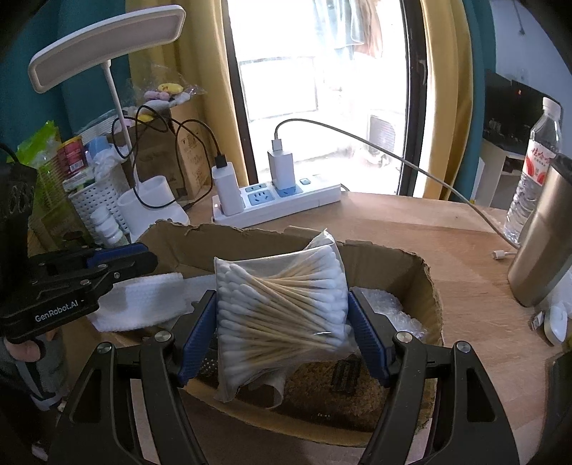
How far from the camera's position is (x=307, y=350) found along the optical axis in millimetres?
91

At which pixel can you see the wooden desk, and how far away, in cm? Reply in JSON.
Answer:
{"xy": [429, 222], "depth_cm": 26.1}

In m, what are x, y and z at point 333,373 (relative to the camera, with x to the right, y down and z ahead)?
(0.032, 0.087, 0.116)

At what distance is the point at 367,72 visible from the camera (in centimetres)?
105.2

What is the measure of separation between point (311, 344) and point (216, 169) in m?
0.240

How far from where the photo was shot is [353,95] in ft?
4.029

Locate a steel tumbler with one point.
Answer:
(543, 243)

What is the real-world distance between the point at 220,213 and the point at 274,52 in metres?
1.582

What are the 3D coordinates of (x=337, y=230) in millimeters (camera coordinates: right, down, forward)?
(70, -4, 275)

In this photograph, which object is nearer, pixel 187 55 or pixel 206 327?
pixel 206 327

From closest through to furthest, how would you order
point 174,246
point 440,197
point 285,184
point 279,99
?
point 174,246 < point 285,184 < point 440,197 < point 279,99

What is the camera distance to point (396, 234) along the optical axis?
255mm

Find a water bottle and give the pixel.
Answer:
(536,168)

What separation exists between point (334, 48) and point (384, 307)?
1574 mm

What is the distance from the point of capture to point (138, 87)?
1.016 ft

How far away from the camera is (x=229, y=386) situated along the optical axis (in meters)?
0.087

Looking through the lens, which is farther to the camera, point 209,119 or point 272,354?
point 209,119

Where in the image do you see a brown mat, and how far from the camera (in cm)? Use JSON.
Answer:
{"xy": [322, 393], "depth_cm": 10.8}

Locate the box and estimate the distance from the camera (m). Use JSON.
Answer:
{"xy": [425, 286], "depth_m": 0.124}

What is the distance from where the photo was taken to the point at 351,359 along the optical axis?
0.396 feet

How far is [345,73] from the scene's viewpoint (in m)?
1.125

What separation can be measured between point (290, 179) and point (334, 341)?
0.827ft
